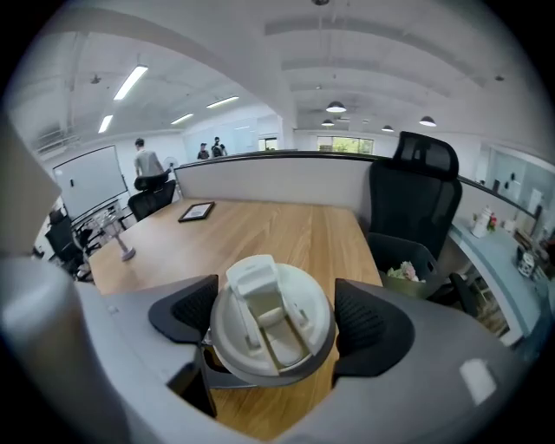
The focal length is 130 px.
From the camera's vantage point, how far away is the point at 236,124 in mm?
4535

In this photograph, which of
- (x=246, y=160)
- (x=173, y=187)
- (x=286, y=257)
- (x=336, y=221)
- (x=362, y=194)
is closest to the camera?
(x=286, y=257)

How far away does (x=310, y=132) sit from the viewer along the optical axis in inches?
220.02

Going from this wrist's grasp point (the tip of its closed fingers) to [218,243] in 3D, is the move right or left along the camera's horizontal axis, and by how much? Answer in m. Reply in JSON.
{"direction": "left", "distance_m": 0.202}

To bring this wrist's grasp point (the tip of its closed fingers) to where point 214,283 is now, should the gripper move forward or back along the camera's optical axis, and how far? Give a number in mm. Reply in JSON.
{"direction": "back", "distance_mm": 27}

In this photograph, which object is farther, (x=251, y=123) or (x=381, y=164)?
(x=251, y=123)

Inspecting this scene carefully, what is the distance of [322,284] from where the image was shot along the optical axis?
0.924ft

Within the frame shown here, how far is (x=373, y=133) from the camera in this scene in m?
4.765

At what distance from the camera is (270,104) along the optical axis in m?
2.739

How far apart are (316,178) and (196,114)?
6.914 metres

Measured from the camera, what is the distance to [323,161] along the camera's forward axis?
590 mm

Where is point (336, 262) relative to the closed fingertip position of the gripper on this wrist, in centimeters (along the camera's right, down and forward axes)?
(17.4, 7.6, 23.1)

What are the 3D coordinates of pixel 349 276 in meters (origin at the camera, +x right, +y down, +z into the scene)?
(0.187, 0.152, 0.291)

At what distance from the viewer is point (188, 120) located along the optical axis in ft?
15.056

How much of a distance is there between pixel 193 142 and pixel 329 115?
21.393 feet

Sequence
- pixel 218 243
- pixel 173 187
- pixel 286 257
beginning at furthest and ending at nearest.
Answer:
pixel 173 187 > pixel 218 243 > pixel 286 257

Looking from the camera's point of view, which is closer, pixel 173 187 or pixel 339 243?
pixel 339 243

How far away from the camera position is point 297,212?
62.2 cm

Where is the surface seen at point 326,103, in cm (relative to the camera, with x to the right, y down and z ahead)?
(220.4, -498.7, 447.5)

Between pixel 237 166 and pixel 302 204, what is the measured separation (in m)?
0.435

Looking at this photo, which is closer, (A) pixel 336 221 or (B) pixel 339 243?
(B) pixel 339 243

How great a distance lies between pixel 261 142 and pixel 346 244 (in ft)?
18.096

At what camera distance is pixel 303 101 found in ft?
14.842

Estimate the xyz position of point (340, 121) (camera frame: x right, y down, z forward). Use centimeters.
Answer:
(298.6, -443.7, 495.5)

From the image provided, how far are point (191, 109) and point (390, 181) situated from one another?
692.8cm

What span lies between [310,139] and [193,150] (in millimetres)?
5680

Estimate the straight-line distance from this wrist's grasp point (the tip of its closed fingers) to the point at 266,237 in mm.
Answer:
357
